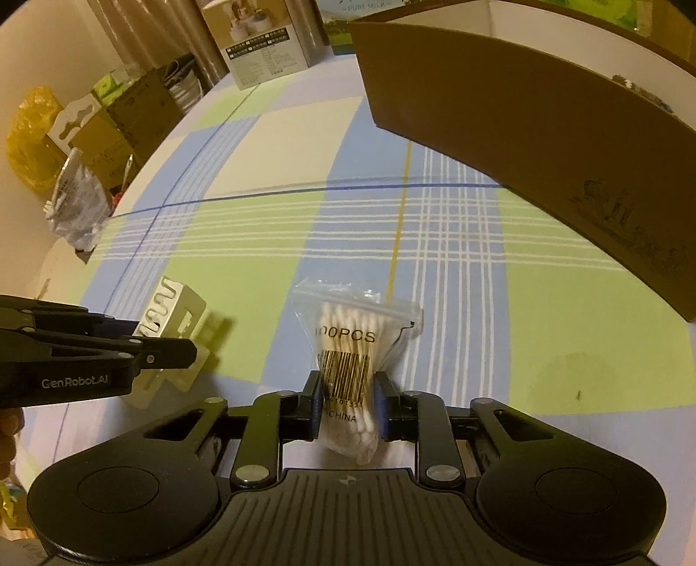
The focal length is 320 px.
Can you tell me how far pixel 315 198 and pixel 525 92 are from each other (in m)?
0.190

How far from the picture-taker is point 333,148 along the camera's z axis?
0.304m

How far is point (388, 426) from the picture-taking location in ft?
0.304

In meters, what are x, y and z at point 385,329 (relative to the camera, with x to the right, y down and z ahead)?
(0.017, 0.013, 0.149)

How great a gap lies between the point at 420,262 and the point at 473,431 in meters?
0.148

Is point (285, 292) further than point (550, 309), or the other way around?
point (285, 292)

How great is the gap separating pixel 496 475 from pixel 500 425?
23 millimetres

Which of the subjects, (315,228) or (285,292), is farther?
(315,228)

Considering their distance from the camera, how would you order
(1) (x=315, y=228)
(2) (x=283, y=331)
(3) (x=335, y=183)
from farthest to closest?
(3) (x=335, y=183)
(1) (x=315, y=228)
(2) (x=283, y=331)

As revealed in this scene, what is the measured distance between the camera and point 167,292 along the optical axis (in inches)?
7.34

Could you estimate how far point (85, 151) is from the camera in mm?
797

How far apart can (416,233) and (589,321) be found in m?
0.135

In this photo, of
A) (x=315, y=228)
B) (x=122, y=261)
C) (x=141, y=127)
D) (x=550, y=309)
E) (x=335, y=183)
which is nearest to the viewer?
(x=550, y=309)

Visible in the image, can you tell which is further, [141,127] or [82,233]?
[141,127]

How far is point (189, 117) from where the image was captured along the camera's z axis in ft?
1.581

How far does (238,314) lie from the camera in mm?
231

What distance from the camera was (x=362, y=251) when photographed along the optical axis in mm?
231

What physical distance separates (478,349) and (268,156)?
0.293 meters

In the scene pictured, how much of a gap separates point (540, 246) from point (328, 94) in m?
0.339

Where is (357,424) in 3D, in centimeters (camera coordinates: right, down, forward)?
(0.5, 5.2, 13.3)

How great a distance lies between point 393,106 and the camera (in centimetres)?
26.0

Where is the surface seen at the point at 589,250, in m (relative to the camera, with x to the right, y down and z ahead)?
(0.174, -0.037, 0.184)

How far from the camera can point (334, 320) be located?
0.496ft
